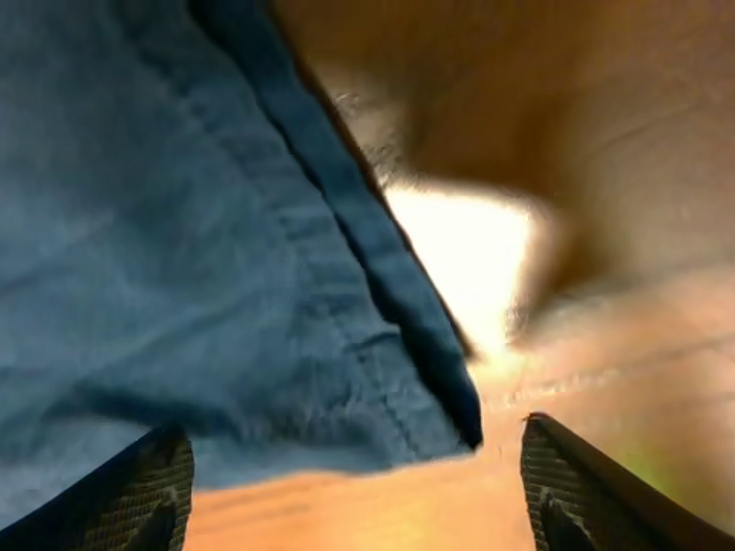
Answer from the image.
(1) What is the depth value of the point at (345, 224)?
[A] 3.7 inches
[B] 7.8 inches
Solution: [A] 3.7 inches
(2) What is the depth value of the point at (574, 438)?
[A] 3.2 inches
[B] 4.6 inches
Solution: [A] 3.2 inches
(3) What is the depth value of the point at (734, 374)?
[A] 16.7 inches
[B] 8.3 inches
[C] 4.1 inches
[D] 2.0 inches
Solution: [C] 4.1 inches
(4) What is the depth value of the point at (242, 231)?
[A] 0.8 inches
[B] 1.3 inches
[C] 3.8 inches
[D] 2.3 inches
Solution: [C] 3.8 inches
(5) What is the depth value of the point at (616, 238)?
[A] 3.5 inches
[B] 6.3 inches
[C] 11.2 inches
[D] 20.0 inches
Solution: [A] 3.5 inches
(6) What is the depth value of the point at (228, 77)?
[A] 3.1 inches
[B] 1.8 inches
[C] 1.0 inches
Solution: [A] 3.1 inches
